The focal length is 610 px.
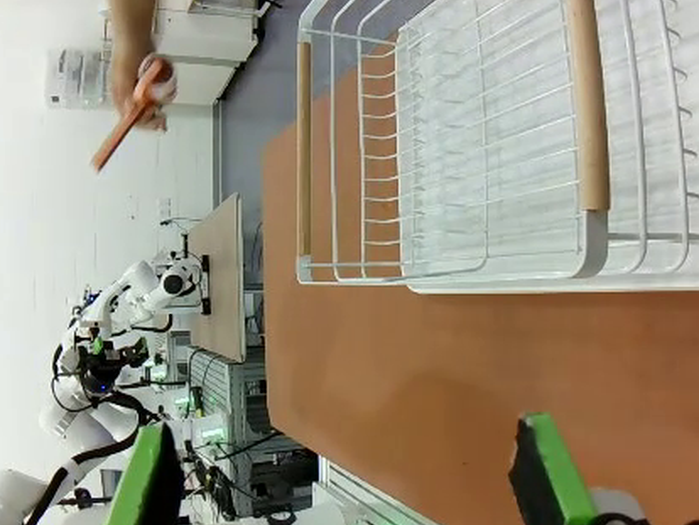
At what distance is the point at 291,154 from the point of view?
112.4 cm

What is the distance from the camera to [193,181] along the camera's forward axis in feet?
14.146

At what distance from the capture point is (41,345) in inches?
142.82

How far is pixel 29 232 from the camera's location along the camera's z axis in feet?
12.061

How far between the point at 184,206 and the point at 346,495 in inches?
137.42

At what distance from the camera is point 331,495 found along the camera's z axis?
115.3 centimetres

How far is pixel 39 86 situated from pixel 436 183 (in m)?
4.021

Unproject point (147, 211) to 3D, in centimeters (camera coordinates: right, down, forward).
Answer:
(-141.3, -36.1, 412.3)

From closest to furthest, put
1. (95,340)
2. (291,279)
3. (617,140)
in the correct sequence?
(617,140)
(291,279)
(95,340)

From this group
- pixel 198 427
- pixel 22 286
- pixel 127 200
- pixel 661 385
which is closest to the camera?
pixel 661 385

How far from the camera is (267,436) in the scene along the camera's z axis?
7.512 ft

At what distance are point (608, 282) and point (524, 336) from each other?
0.381ft

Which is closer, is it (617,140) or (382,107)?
(617,140)

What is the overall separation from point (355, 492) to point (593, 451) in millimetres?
705

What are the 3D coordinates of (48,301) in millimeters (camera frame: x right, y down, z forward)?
(-1984, 242, 3689)

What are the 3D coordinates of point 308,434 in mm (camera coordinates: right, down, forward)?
(-72, 297, 1026)

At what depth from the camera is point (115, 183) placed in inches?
158.14

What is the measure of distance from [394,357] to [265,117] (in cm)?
321.7

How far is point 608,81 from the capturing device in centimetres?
42.5

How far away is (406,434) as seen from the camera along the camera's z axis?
0.717 metres

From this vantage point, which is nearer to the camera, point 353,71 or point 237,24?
point 353,71

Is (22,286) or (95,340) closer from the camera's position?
(95,340)

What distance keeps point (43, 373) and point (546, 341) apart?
385.4cm
